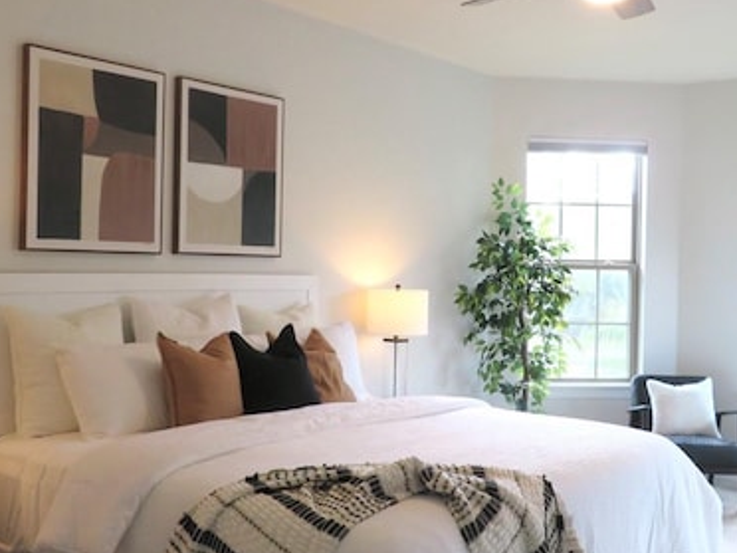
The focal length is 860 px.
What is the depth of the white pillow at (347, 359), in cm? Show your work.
Edges: (332, 324), (370, 398)
Physical span ≈ 41.2 cm
Span in the image = √((370 - 332)² + (398 - 324)²) = 83 px
Distance = focal length · physical span / span in the image = 860 · 41.2 / 83 = 426.9 cm
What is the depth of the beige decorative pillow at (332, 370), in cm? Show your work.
Edges: (310, 329), (342, 402)
Physical span ≈ 35.5 cm
Span in the image = √((342 - 310)² + (402 - 329)²) = 80 px
Distance = focal length · physical span / span in the image = 860 · 35.5 / 80 = 381.6 cm
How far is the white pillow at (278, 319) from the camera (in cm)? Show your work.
Edges: (242, 324), (313, 322)
Physical span ≈ 35.0 cm
Span in the image = √((313 - 242)² + (324 - 322)²) = 71 px
Distance = focal length · physical span / span in the image = 860 · 35.0 / 71 = 423.9 cm
